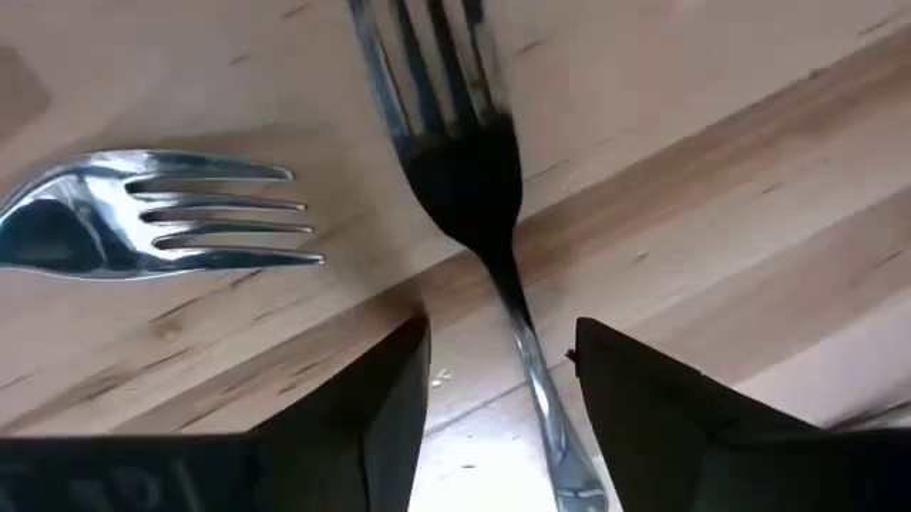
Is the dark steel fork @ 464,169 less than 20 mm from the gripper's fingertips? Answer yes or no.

no

